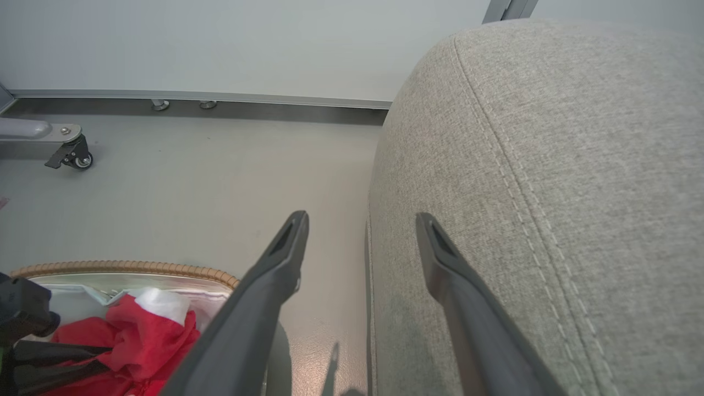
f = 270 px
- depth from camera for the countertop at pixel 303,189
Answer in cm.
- No countertop in view, so I can't say.
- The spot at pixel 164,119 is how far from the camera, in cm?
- About 60.3 cm.
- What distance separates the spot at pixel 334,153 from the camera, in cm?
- About 57.0 cm.
